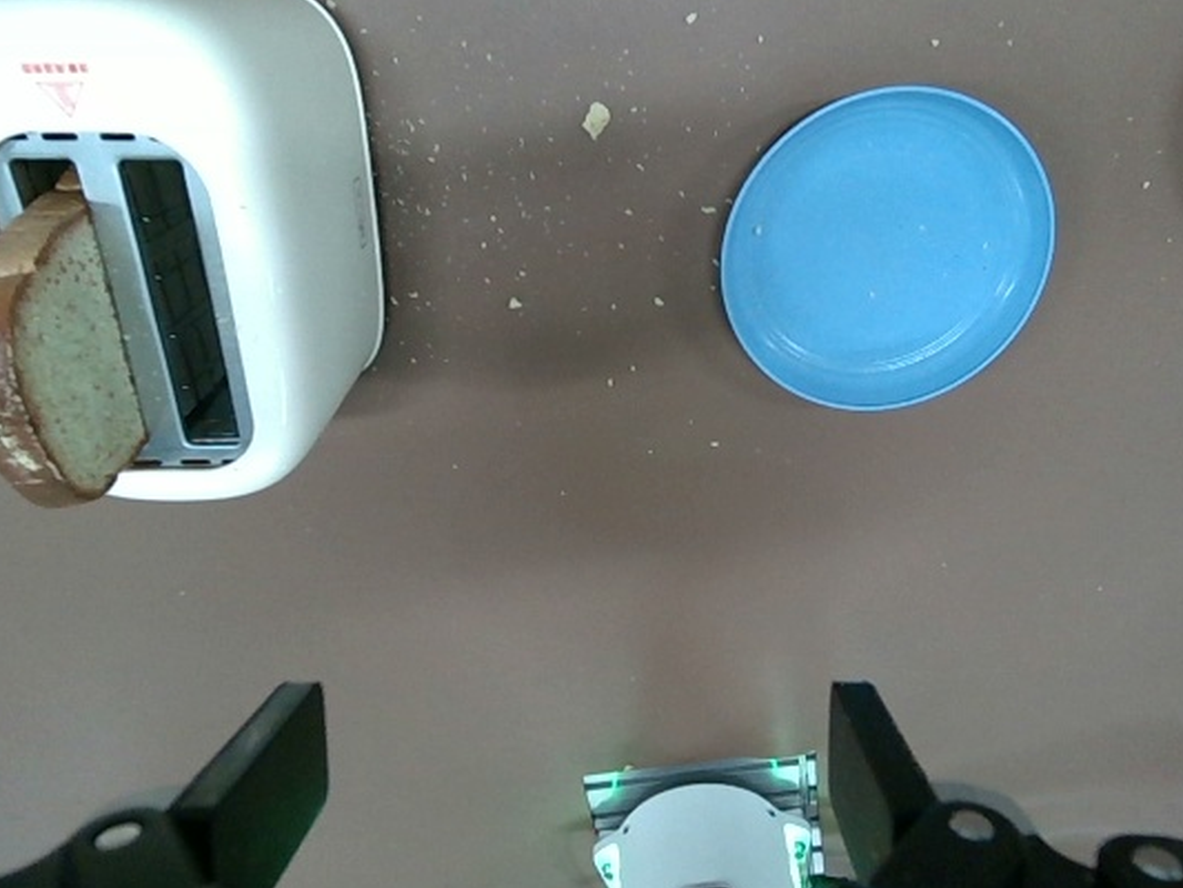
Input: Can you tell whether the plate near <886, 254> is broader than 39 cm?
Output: no
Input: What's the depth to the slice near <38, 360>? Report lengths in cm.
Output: about 30.5 cm
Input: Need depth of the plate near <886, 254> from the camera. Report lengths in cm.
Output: about 52.2 cm
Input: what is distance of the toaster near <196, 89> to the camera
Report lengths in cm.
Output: about 32.3 cm
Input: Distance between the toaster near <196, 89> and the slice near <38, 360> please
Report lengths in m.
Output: about 0.115 m
